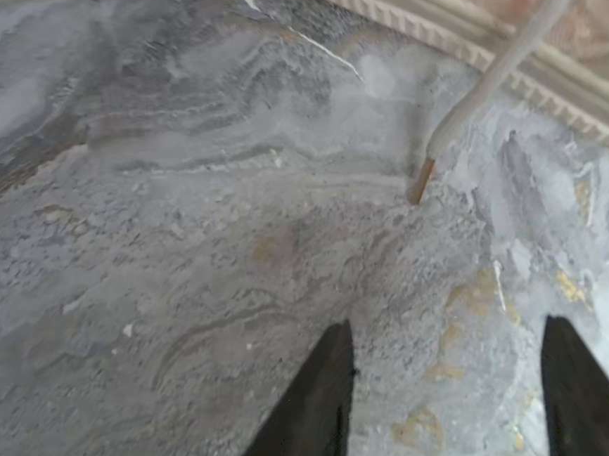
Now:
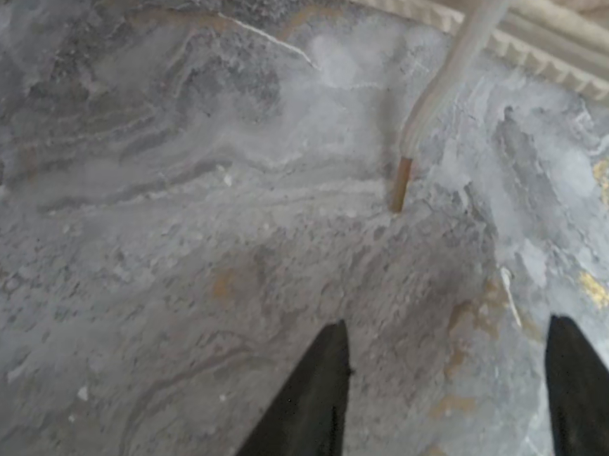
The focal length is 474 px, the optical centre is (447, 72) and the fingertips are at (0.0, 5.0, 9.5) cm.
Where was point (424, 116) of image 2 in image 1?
[445, 129]
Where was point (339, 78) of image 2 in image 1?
[380, 90]
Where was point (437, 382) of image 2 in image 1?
[432, 351]
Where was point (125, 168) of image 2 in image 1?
[193, 142]
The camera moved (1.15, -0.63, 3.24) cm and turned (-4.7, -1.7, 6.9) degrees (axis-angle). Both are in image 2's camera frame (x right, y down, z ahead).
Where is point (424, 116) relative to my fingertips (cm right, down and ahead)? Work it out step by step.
Match in image 1: (445, 129)
Lens distortion: small
Without the rotation = (445, 129) rotated by (4.7, 1.7, -6.9) degrees = (464, 89)
Parallax in x = 464 - 424 = 40 px
Pixels from centre = 464 - 447 = 17 px
Depth = (focal length · move right - pixels from centre · move ahead) / parallax = (474 · 1.15 - 17 · 3.24) / 40 = (545.1 - 55.08) / 40 = 490.02 / 40 = 12.3 cm
Right of the camera = (x - centre x) · depth / focal length = (424 - 447) · 12.3 / 474 = -0.6 cm
Down from the camera = (y - centre y) · depth / focal length = (116 - 72) · 12.3 / 474 = 1.1 cm
From the fingertips = (right, down, depth) - fingertips = (-0.6, 1.1, 12.3) - (0.0, 5.0, 9.5) = (-0.6, -3.9, 2.8) cm
Is that point where the fingertips would close? no
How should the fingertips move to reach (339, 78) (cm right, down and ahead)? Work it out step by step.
Match in image 1: (380, 90)
Lens distortion: small
Without the rotation = (380, 90) rotated by (4.7, 1.7, -6.9) degrees = (395, 58)
Parallax in x = 395 - 339 = 56 px
Pixels from centre = 395 - 447 = -52 px
Depth = (focal length · move right - pixels from centre · move ahead) / parallax = (474 · 1.15 - (-52) · 3.24) / 56 = (545.1 - (-168.48)) / 56 = 713.58 / 56 = 12.7 cm
Right of the camera = (x - centre x) · depth / focal length = (339 - 447) · 12.7 / 474 = -2.9 cm
Down from the camera = (y - centre y) · depth / focal length = (78 - 72) · 12.7 / 474 = 0.2 cm
From the fingertips = (right, down, depth) - fingertips = (-2.9, 0.2, 12.7) - (0.0, 5.0, 9.5) = (-2.9, -4.8, 3.2) cm
Is that point where the fingertips would close? no
